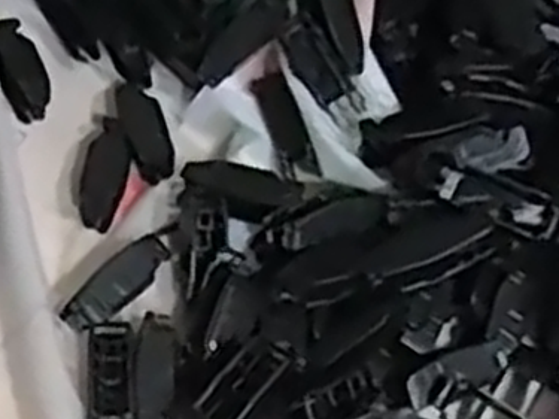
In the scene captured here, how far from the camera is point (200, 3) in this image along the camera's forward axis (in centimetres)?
47.5

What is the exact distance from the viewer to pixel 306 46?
44.7cm

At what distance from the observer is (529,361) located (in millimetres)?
431

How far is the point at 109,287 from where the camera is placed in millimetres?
407

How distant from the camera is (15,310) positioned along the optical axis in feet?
1.322

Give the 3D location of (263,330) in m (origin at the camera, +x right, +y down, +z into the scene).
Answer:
(-0.006, 0.045, 0.400)

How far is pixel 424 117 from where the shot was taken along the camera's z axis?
1.444 feet

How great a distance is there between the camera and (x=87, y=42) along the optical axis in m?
0.476

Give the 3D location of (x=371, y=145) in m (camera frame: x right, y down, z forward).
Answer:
(0.035, -0.025, 0.443)

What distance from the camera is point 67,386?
390 mm

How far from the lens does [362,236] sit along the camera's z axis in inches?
16.46

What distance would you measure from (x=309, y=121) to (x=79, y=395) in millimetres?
148

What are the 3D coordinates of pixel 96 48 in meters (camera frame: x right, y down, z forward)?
(-0.082, -0.073, 0.473)
